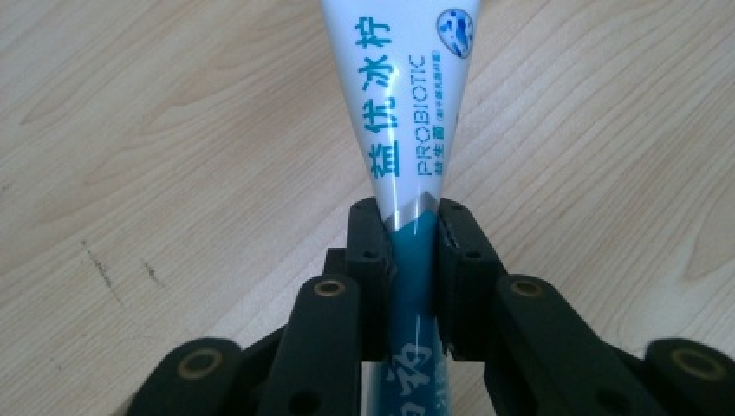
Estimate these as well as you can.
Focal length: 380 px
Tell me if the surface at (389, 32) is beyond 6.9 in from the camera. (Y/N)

N

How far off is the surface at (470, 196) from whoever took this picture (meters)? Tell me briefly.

The z-distance from the camera to the surface at (470, 196) is 0.181 m.

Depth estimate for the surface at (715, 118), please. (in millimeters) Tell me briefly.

The surface at (715, 118) is at a depth of 175 mm.

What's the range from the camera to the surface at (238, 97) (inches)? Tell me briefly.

Along the camera's viewing axis, the surface at (238, 97) is 7.9 in out.

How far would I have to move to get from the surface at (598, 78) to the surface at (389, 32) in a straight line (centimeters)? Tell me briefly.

The surface at (598, 78) and the surface at (389, 32) sit about 14.9 cm from each other.

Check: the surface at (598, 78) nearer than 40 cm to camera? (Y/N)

Y

